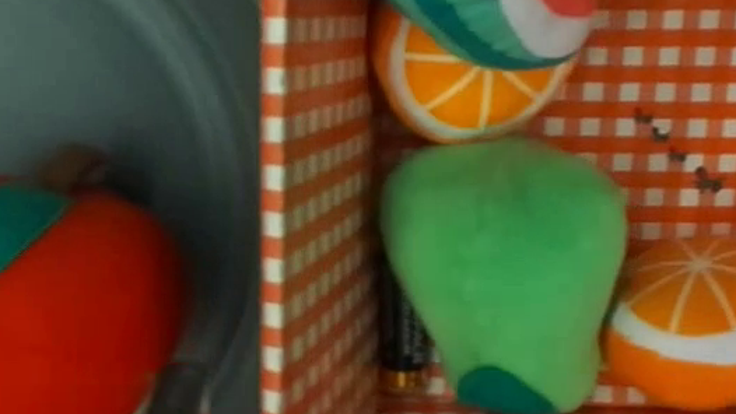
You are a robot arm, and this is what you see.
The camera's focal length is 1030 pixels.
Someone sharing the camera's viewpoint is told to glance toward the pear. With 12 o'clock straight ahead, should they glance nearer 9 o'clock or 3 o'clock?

3 o'clock

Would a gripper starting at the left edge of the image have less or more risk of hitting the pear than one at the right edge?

Less

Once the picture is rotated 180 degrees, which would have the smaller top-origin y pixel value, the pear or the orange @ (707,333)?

The orange

